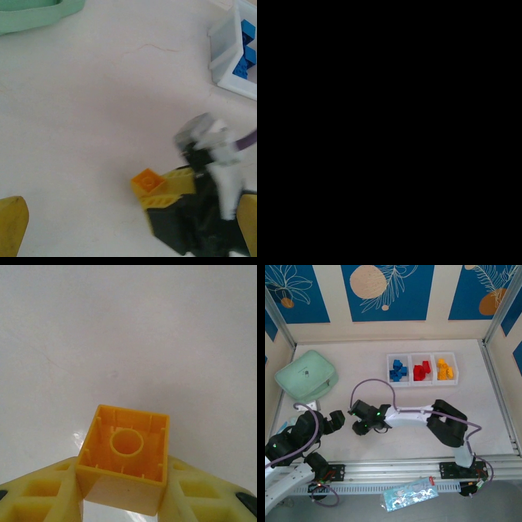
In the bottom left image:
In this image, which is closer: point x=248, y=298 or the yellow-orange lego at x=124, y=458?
yellow-orange lego at x=124, y=458
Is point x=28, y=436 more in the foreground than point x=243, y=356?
No.
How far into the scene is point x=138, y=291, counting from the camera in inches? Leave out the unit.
5.3
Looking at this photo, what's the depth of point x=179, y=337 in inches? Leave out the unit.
5.1
